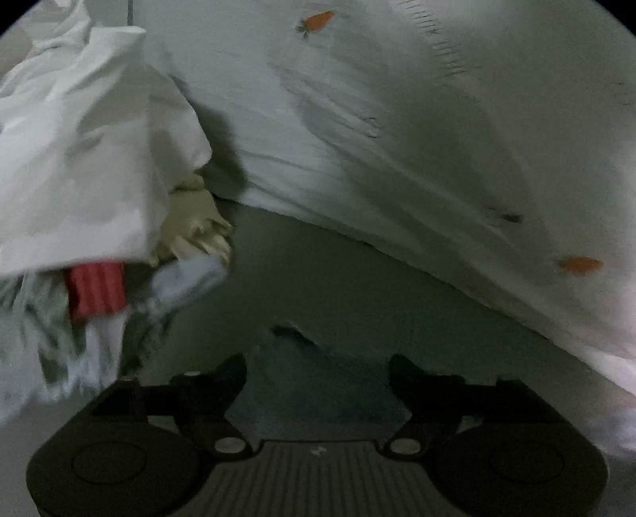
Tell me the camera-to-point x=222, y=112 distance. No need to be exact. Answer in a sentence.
Point x=222, y=112 has a depth from the camera of 16 inches.

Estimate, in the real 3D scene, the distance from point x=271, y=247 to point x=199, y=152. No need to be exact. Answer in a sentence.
A string stretched from point x=271, y=247 to point x=199, y=152 would measure 7 inches.

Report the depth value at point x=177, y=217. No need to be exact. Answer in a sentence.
From the lens, point x=177, y=217 is about 11 inches away.

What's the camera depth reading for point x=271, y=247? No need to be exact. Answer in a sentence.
From the lens, point x=271, y=247 is about 16 inches away.

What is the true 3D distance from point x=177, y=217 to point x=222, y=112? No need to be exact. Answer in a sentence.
The distance from point x=177, y=217 to point x=222, y=112 is 10 inches.

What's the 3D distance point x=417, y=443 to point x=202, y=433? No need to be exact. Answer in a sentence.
In the real scene, point x=417, y=443 and point x=202, y=433 are separated by 2 inches, point to point.

